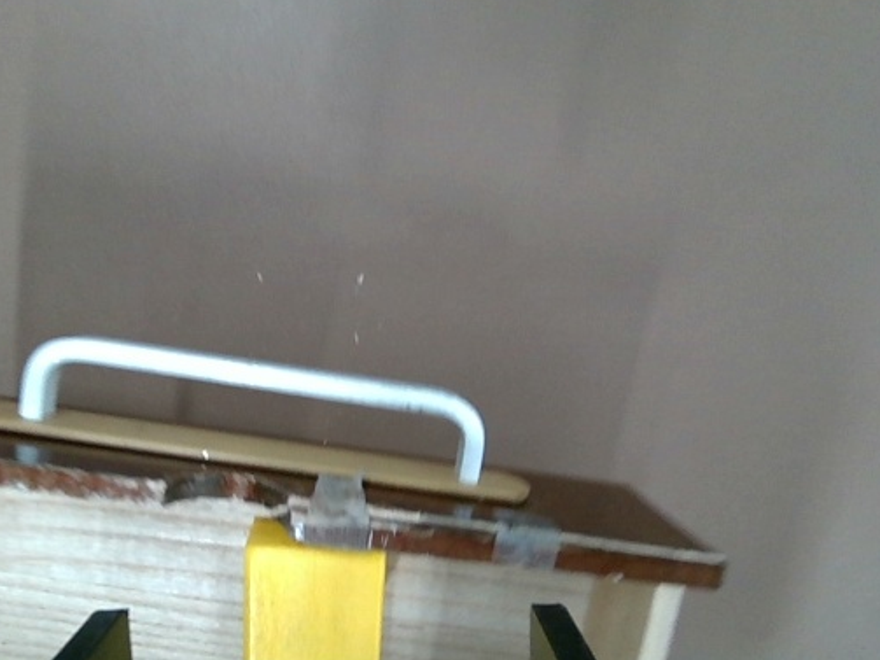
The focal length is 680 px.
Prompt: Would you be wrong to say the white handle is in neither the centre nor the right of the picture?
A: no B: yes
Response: A

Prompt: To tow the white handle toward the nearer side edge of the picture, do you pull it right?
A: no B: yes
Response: A

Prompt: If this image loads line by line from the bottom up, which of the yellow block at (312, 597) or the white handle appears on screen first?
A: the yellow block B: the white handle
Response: A

